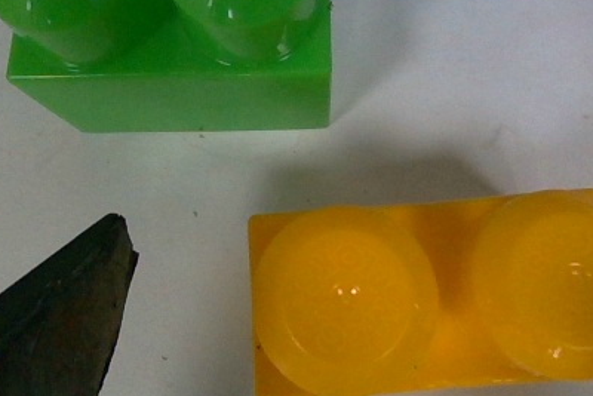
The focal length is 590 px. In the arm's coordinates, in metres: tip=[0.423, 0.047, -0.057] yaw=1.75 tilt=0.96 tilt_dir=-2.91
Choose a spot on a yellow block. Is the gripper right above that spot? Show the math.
Yellow block: at (452, 289)
Spot straight below the gripper: (368, 235)
Error right in the picture ≈ 0.012 m
Error up in the picture ≈ -0.010 m
Picture right, in the arm's axes = (cos(yaw), sin(yaw)) = (cos(1.75), sin(1.75)) = (-0.178, 0.984)
Picture up, in the arm's axes = (-sin(yaw), cos(yaw)) = (-0.984, -0.178)
Move = error right · picture right + error up · picture up = 0.012 · (-0.178, 0.984) + (-0.010) · (-0.984, -0.178) = (0.008, 0.014) m
Goal = tip + move = (0.423, 0.047) + (0.008, 0.014) = (0.431, 0.061) m
Length of the move = √(0.008² + 0.014²) = 0.016 m
Lined up (within 0.02 m)? 0.016 < 0.02, so yes
